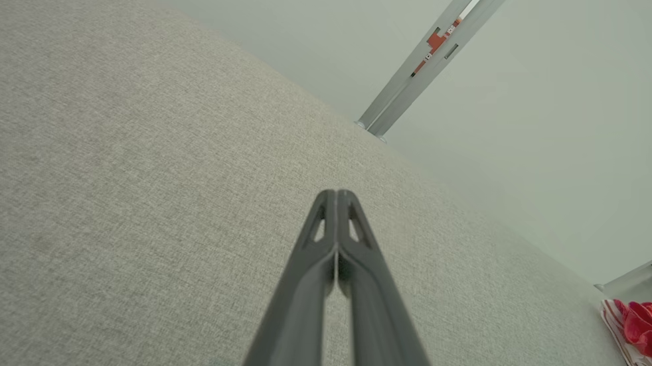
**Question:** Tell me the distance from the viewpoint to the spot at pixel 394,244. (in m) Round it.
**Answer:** about 0.29 m

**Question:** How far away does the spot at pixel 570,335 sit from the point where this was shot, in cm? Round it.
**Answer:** about 37 cm

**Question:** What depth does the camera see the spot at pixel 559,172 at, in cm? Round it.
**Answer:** about 81 cm

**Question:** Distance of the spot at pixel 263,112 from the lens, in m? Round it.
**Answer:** about 0.32 m

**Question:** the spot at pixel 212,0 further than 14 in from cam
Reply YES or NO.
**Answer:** YES

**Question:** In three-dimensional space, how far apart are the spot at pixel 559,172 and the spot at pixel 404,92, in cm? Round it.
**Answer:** about 46 cm

